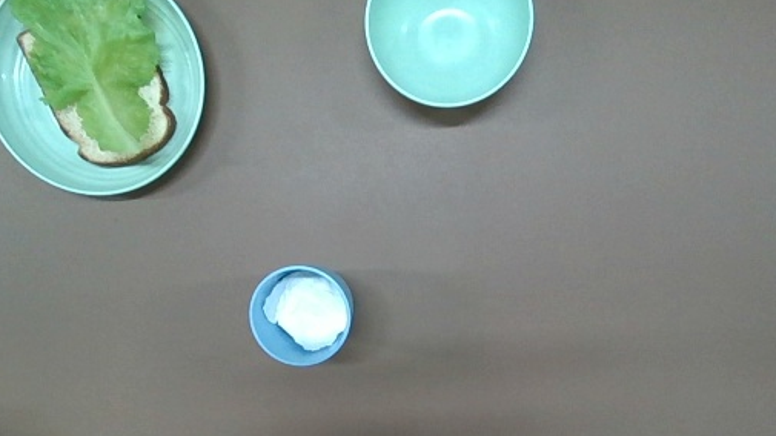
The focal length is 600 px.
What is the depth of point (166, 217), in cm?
55.5
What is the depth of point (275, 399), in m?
0.578
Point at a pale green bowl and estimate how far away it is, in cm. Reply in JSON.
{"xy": [449, 3], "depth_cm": 51.2}
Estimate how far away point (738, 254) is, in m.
0.545
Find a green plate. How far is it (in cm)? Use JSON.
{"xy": [22, 118], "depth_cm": 53.6}
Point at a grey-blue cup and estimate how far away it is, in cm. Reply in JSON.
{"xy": [275, 341], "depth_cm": 51.3}
